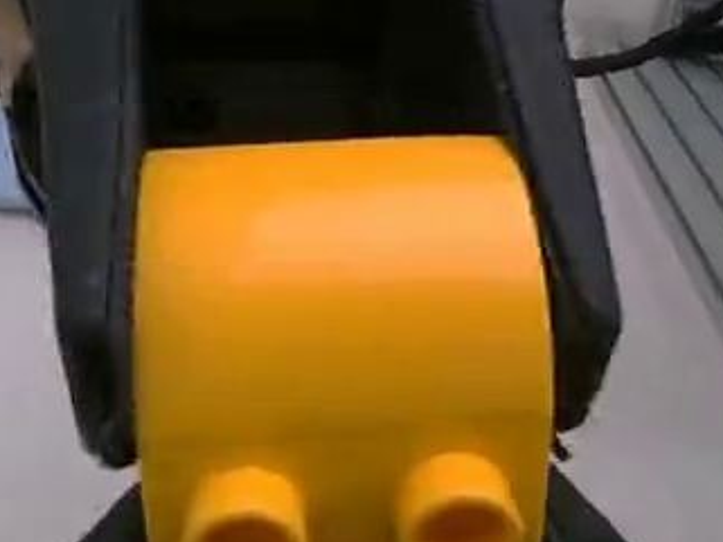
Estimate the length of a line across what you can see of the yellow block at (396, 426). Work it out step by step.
Real span: about 3.1 cm
Edge pixels: (138, 426), (550, 426)
Span in pixels = 550 - 138 = 412 px
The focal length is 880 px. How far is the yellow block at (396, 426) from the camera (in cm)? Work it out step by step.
Distance from the camera = focal length * real span / span in pixels = 880 * 3.1 / 412 = 6.6 cm
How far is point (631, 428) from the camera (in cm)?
46.0
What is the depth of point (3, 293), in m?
0.477
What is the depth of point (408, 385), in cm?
6.5
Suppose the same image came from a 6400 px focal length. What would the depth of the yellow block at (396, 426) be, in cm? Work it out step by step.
Distance from the camera = focal length * real span / span in pixels = 6400 * 3.1 / 412 = 48.2 cm
